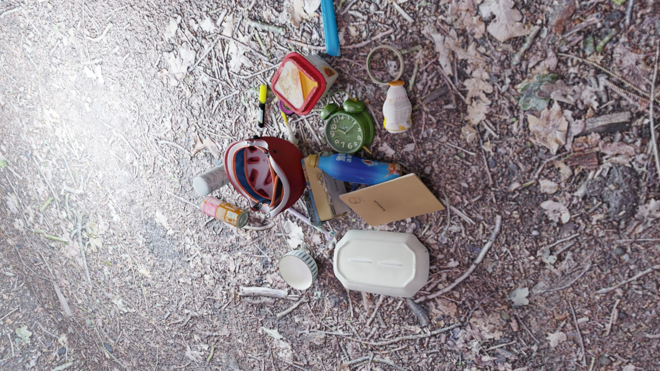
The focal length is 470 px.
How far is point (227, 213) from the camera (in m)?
1.407
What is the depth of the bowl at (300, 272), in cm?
136.2
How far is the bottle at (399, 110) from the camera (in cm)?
103.3
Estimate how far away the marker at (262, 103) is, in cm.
124.3
